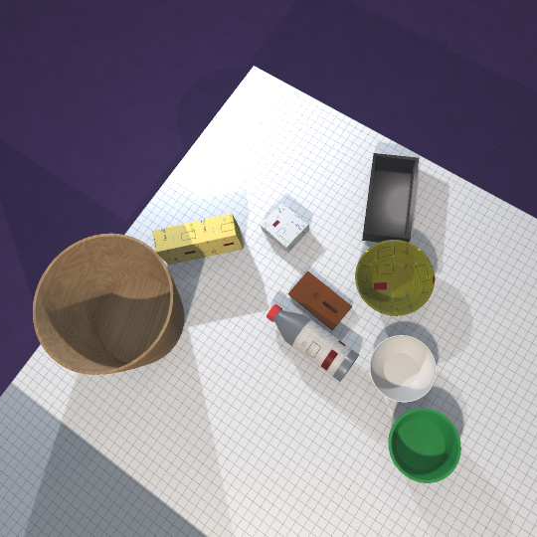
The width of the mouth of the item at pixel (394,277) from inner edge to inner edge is 13.1 centimetres.
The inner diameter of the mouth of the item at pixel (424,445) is 10.5 centimetres.
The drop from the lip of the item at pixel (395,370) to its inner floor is 3.3 centimetres.
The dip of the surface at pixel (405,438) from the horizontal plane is 0 deg.
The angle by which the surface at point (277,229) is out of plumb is 90 deg.
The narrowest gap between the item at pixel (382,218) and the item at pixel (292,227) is 10.1 centimetres.
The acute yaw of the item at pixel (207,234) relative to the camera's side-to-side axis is 11 deg.
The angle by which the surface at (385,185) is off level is 0 deg.
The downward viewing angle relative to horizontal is 73 deg.
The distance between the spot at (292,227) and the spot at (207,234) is 15.7 centimetres.
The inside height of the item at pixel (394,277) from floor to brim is 4.3 centimetres.
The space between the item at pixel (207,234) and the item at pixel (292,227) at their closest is 4.2 centimetres.
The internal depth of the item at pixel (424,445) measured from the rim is 4.8 centimetres.
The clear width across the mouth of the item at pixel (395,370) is 10.9 centimetres.
